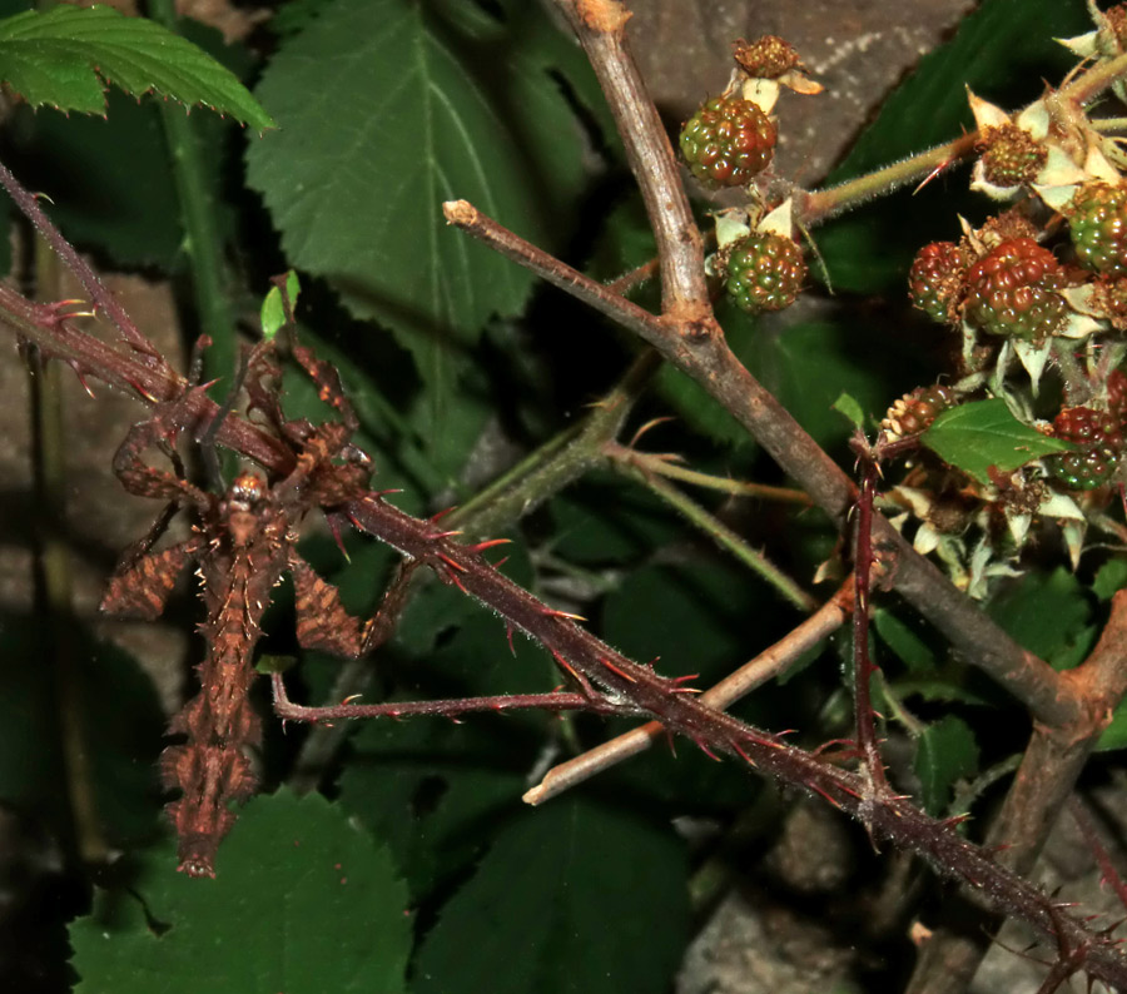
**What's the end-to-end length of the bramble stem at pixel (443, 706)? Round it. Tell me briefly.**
I'd put the bramble stem at pixel (443, 706) at 4 centimetres.

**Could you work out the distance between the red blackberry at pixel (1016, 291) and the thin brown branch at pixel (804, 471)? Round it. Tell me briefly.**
About 3 centimetres, straight-line.

